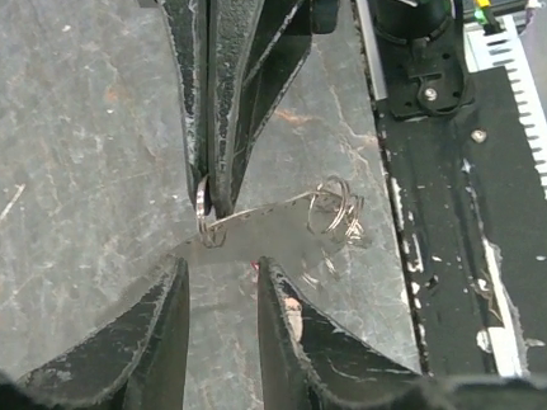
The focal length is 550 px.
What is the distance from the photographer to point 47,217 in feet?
1.80

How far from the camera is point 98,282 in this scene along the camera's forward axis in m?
0.51

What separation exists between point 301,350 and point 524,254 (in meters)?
0.39

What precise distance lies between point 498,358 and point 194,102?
34.5 centimetres

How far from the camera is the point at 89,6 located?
0.64 meters

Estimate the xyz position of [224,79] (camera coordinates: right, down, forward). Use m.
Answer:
(-0.015, -0.036, 0.157)

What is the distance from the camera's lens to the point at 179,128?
547 mm

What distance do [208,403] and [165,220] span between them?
17.0cm

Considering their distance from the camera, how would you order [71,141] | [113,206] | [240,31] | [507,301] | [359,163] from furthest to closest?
[71,141], [113,206], [359,163], [507,301], [240,31]

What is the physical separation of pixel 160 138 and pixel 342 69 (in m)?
0.19

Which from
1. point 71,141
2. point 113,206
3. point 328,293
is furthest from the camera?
point 71,141

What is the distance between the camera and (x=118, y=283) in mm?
504

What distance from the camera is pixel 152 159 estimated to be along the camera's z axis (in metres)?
0.54

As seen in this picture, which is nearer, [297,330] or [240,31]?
[297,330]

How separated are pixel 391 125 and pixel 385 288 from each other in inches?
5.76

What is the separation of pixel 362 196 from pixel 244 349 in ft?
0.54

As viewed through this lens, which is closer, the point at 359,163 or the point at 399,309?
the point at 399,309

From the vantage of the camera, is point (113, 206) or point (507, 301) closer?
point (507, 301)

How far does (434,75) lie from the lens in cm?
48.8

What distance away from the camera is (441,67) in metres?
0.49

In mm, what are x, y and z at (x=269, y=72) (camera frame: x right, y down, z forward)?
(-2, -47, 194)

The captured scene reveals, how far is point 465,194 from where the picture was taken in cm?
46.0

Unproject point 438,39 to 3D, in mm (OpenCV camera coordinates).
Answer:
(146, -147, 501)
